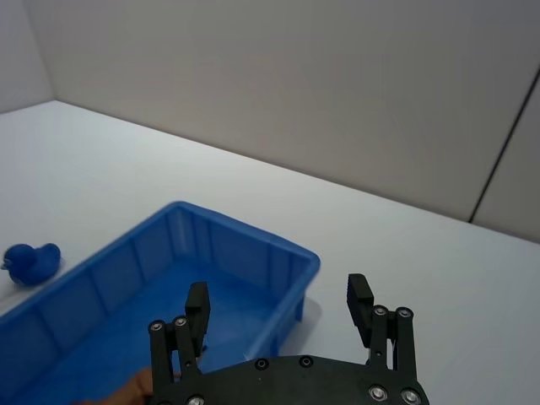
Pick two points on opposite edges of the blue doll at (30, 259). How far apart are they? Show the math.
Physical span ~ 4.4 cm
Endpoints: (30, 245), (30, 287)
Apparent span = 287 - 245 = 42 px
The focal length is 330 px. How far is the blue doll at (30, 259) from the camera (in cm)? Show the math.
Depth = focal length * physical span / apparent span = 330 * 4.4 / 42 = 34.6 cm
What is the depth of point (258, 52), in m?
0.51
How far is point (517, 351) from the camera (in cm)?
30.4
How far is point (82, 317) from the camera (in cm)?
29.1
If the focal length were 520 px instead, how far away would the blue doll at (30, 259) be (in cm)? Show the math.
Depth = focal length * physical span / apparent span = 520 * 4.4 / 42 = 54.5 cm
